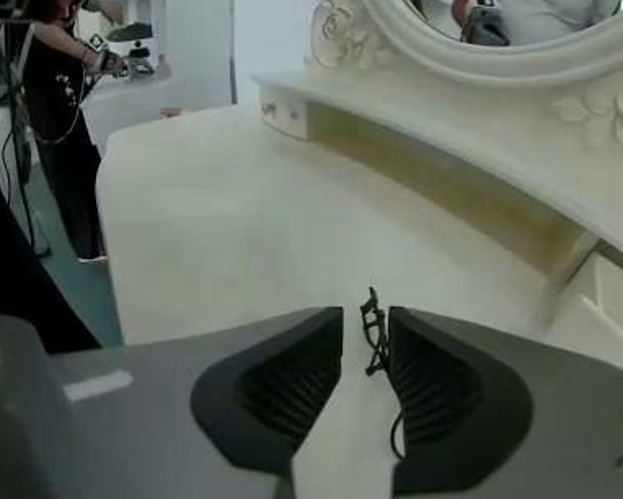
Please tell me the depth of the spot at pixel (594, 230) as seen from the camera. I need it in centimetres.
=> 12.5
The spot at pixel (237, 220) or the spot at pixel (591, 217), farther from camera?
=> spot at pixel (237, 220)
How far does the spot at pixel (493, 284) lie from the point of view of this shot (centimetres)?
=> 21.1
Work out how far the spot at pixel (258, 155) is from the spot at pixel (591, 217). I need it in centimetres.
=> 44.7
